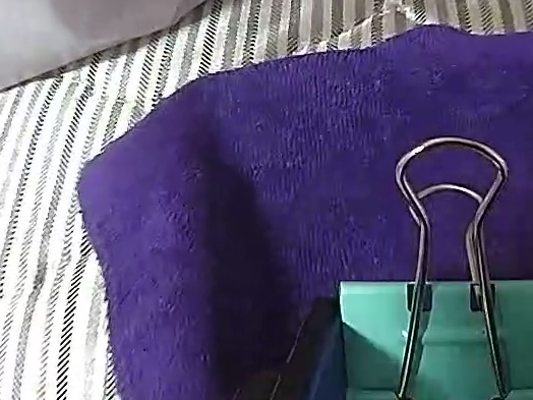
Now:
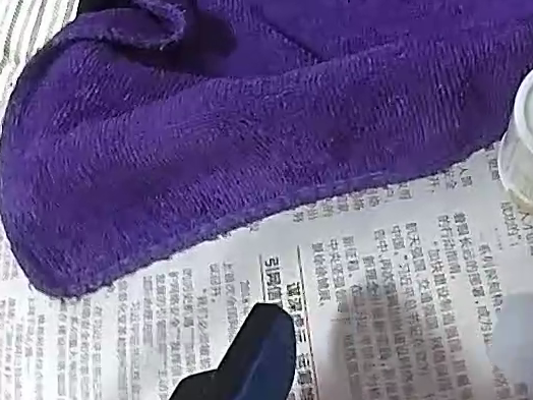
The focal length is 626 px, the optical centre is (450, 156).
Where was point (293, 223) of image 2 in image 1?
out of view
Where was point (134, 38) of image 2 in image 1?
out of view
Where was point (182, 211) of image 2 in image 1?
out of view
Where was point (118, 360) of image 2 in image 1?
out of view
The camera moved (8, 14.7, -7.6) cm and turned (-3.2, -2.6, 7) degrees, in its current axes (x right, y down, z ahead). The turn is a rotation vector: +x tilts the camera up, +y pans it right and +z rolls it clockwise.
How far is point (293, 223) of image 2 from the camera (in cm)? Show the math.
Same point in image 1: out of view, so can't triangulate
Estimated depth ≈ 15.6 cm
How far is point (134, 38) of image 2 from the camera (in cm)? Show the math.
Same point in image 1: out of view, so can't triangulate
Estimated depth ≈ 15.2 cm
